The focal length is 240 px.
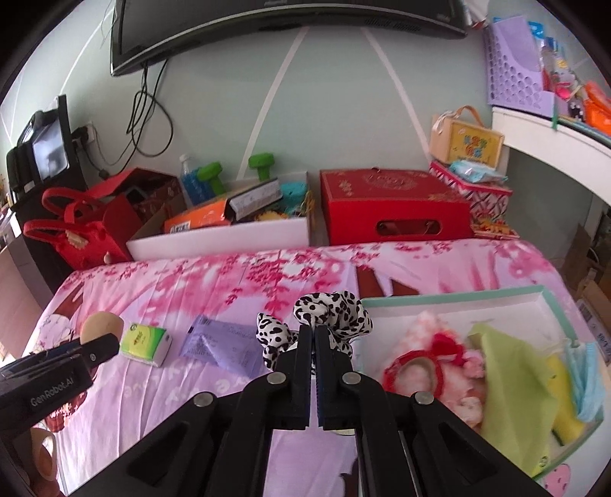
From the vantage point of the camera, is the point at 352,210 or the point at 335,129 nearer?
the point at 352,210

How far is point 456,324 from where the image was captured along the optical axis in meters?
0.231

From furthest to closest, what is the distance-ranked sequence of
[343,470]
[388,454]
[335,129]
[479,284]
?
1. [335,129]
2. [479,284]
3. [343,470]
4. [388,454]

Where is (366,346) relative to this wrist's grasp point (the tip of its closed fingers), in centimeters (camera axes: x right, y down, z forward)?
(5.8, 4.3, 10.2)

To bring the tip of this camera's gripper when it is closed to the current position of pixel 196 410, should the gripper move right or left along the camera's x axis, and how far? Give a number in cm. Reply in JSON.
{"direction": "left", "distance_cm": 3.7}

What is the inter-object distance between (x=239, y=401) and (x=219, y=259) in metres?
0.349

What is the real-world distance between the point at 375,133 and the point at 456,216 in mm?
326

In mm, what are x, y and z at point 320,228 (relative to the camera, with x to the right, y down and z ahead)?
(27, -102, 566)

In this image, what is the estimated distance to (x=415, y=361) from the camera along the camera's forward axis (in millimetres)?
177

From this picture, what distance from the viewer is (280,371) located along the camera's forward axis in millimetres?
89

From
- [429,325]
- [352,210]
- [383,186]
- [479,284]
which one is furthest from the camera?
[383,186]

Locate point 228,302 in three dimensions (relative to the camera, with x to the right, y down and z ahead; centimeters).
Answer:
(-10.8, 4.4, 29.8)

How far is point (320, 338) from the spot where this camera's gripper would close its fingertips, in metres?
0.023

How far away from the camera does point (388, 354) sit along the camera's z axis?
220 mm

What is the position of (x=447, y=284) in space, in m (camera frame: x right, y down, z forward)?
(0.190, 0.020, 0.283)

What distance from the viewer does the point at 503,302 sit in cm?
23.1

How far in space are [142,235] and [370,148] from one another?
0.649 m

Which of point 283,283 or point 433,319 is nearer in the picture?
point 433,319

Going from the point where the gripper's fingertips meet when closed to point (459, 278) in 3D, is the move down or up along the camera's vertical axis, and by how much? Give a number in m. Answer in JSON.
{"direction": "up", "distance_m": 0.025}

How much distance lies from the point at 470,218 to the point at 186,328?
1.901 feet

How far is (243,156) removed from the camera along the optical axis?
0.600 meters

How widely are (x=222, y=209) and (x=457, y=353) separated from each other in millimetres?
391

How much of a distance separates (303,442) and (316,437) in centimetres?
1.2

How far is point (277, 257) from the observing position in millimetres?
371

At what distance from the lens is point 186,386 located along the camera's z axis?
0.202 meters

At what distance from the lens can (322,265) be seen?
1.125 feet

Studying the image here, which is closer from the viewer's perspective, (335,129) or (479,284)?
(479,284)
